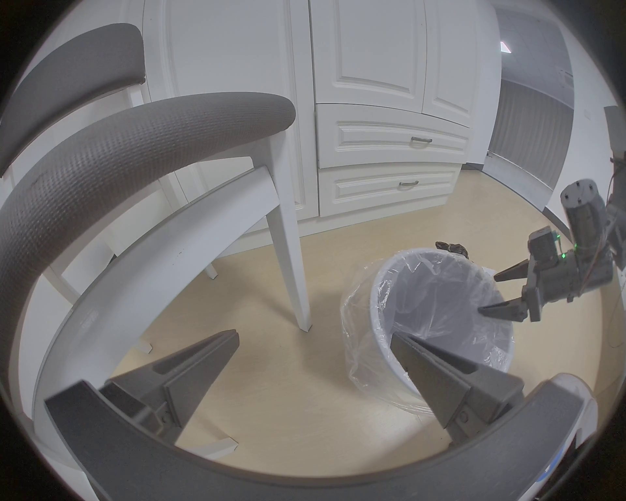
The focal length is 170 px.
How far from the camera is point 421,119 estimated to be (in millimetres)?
426

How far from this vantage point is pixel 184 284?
88mm

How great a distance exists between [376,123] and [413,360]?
580 millimetres

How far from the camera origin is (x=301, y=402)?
0.281 meters

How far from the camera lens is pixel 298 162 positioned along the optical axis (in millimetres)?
454

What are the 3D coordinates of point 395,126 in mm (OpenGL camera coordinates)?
(267, 401, -431)

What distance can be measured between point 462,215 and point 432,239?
15.82 inches

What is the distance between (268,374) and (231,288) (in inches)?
11.38

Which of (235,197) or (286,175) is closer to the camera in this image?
(235,197)

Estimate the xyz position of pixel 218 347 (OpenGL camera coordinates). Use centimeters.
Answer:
(-4.8, -4.8, -7.1)

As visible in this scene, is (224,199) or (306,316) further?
(306,316)

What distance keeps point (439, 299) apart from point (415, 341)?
26.1cm

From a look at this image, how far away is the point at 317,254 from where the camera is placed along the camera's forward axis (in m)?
0.594

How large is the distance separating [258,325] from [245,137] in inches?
17.28

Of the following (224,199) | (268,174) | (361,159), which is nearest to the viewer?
(224,199)

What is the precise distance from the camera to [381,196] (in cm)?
62.8

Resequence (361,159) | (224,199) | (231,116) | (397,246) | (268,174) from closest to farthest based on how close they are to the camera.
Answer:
1. (231,116)
2. (224,199)
3. (268,174)
4. (361,159)
5. (397,246)

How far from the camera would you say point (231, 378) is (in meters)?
0.315

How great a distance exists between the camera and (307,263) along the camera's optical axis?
1.873ft

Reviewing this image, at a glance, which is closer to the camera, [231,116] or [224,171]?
[231,116]

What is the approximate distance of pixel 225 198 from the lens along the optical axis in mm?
105

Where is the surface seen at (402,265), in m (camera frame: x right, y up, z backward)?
(0.133, -0.020, -0.233)

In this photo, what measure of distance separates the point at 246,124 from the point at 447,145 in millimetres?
838
